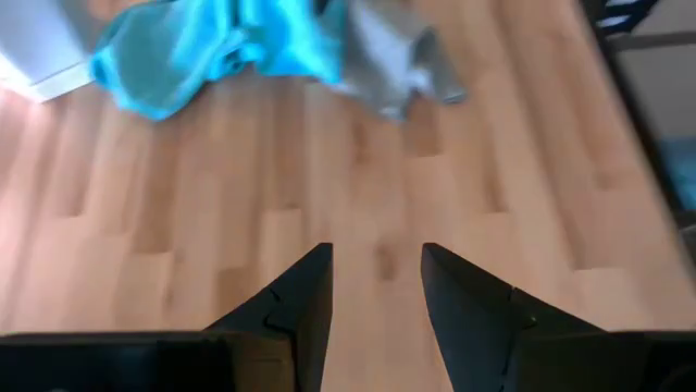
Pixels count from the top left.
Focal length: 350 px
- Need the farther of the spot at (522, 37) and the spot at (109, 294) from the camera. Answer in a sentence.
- Comparing the spot at (109, 294) and the spot at (522, 37), the more distant object is the spot at (522, 37).
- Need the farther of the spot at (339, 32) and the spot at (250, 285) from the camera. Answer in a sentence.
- Comparing the spot at (250, 285) and the spot at (339, 32), the more distant object is the spot at (339, 32).
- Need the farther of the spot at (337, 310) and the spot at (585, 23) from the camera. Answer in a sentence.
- Comparing the spot at (585, 23) and the spot at (337, 310), the more distant object is the spot at (585, 23).
